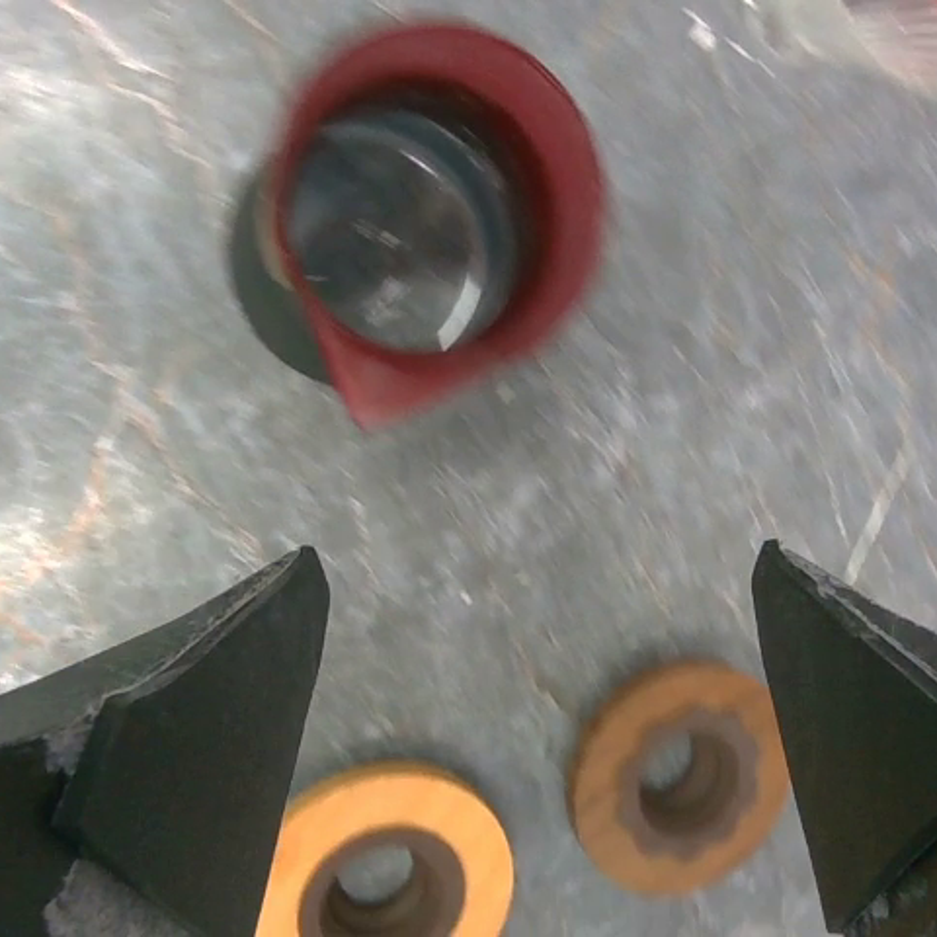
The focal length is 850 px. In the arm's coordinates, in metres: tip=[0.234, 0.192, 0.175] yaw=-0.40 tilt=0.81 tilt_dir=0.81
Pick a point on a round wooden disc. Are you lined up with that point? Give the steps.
Round wooden disc: at (670, 838)
Going straight down, the gripper lands at: (381, 457)
Error right in the image: about 0.108 m
Error up in the image: about -0.157 m
Image right, in the arm's axes = (cos(yaw), sin(yaw)) = (cos(-0.40), sin(-0.40)) = (0.921, -0.389)
Image up, in the arm's axes = (-sin(yaw), cos(yaw)) = (0.389, 0.921)
Move = error right * image right + error up * image up = 0.108 * (0.921, -0.389) + (-0.157) * (0.389, 0.921) = (0.038, -0.187) m
New position = tip + move = (0.234, 0.192) + (0.038, -0.187) = (0.272, 0.005) m
Distance to move = sqrt(0.038^2 + (-0.187)^2) = 0.191 m
Lined up (within 0.02 m)? 0.191 >= 0.02, so no
